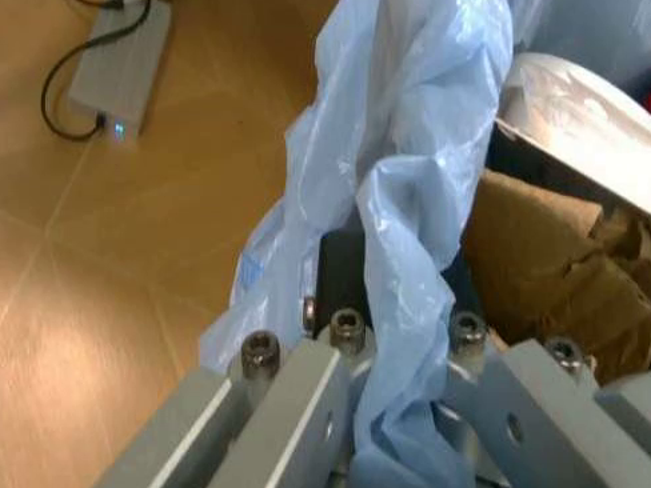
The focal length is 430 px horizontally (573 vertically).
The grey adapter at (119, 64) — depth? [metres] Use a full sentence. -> In this image, the depth of the grey adapter at (119, 64) is roughly 0.946 m.
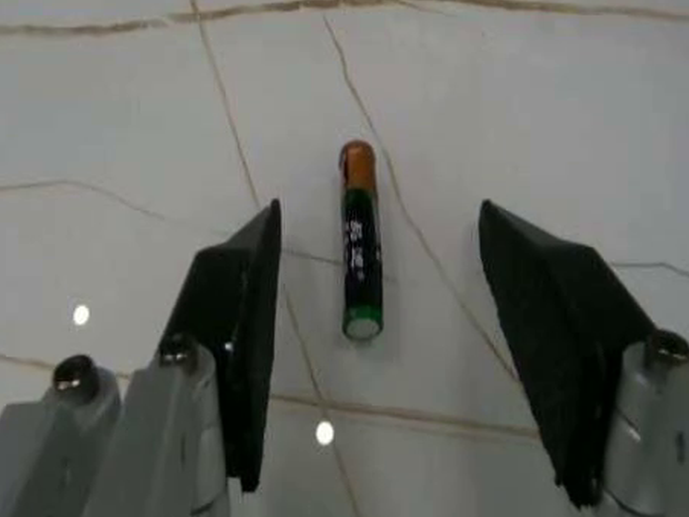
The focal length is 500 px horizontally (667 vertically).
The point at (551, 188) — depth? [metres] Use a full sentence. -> In this image, the depth of the point at (551, 188) is roughly 0.134 m.
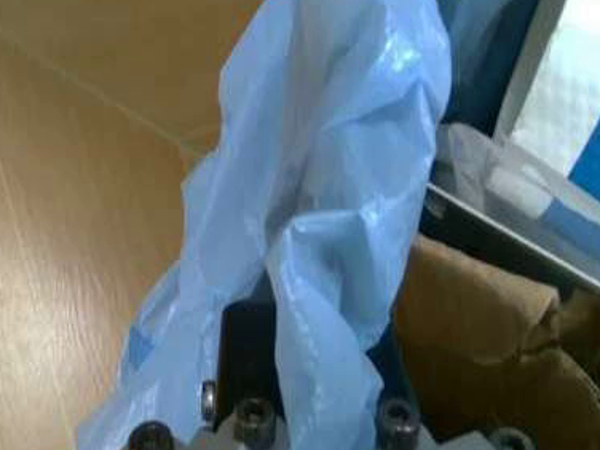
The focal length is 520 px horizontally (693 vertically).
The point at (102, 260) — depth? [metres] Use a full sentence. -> In this image, the depth of the point at (102, 260) is roughly 0.401 m.
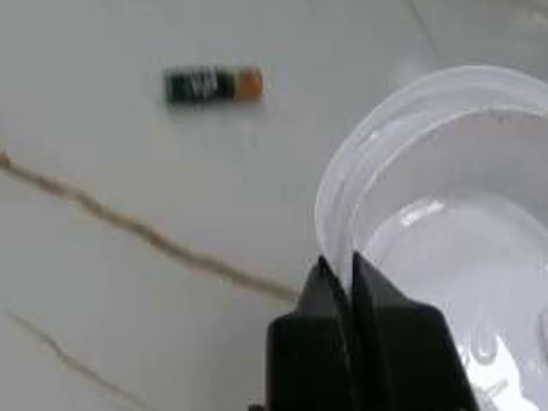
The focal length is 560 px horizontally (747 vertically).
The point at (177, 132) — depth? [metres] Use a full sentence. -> In this image, the depth of the point at (177, 132) is roughly 0.227 m.
